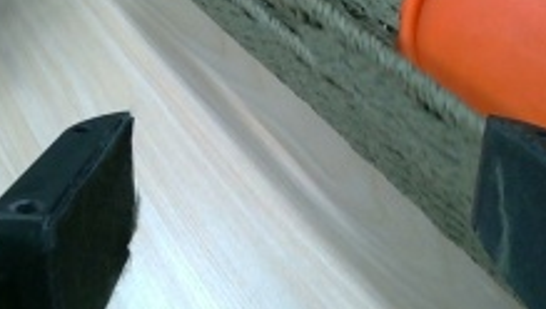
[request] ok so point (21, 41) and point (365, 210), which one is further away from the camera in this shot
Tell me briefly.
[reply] point (21, 41)
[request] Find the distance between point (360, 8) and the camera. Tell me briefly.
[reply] 12.0 inches, roughly.
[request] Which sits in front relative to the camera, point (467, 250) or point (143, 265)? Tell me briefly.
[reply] Closer: point (467, 250)
